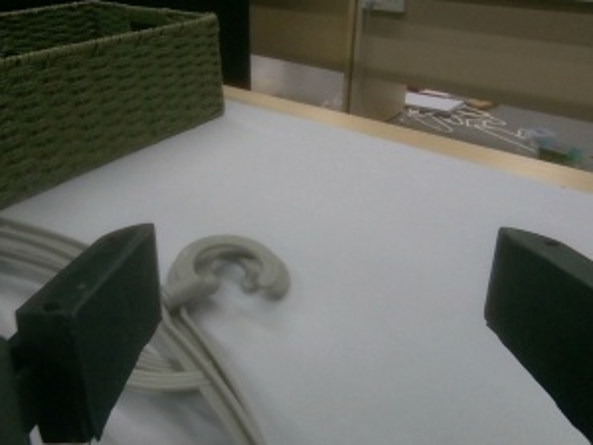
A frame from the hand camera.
Operator: Tell me: point 453,10 or the basket at 44,89, which is nearer the camera?
Robot: the basket at 44,89
Operator: Could you estimate how far point 34,16 is from the camera (inches)?
Robot: 21.8 inches
Operator: How much distance lies between the basket at 44,89 and point 453,10, point to point (inches)?
Robot: 59.0 inches
Operator: Tell me the distance from the viewpoint to point 592,72. Measure in inches.
Robot: 53.4 inches
Operator: What is the depth value of point 54,208 (inches)?
Robot: 14.3 inches
